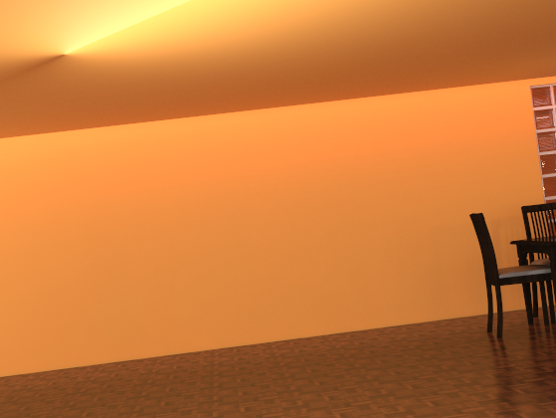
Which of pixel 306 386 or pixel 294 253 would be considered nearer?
pixel 306 386

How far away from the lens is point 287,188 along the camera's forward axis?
6.74 metres

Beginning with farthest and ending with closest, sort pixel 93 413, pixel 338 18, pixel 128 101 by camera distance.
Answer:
pixel 128 101, pixel 93 413, pixel 338 18

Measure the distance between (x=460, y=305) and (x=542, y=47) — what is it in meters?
2.40

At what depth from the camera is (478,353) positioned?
16.8 ft

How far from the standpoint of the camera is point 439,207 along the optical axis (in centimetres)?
681

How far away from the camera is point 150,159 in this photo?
6.67 metres

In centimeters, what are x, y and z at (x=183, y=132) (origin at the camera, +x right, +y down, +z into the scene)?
(-72, -58, 669)

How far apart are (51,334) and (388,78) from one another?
10.3 ft

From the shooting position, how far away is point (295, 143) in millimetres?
6750

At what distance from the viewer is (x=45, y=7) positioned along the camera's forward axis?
2.99m

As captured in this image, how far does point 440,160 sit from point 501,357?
2.26 meters

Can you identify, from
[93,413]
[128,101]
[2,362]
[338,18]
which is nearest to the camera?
[338,18]

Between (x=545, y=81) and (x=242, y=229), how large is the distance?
2.63 metres

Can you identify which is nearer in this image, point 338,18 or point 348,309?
point 338,18

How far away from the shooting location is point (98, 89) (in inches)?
185

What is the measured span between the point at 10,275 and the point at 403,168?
308 centimetres

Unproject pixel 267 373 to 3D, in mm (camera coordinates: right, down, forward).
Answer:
(-66, 990, 5310)

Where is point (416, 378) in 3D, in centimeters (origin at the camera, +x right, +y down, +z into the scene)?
(72, 89, 461)

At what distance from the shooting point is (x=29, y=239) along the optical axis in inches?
260

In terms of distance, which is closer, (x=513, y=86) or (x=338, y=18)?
(x=338, y=18)

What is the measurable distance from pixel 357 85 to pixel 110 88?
1730 millimetres

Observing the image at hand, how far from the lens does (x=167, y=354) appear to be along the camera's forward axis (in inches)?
262
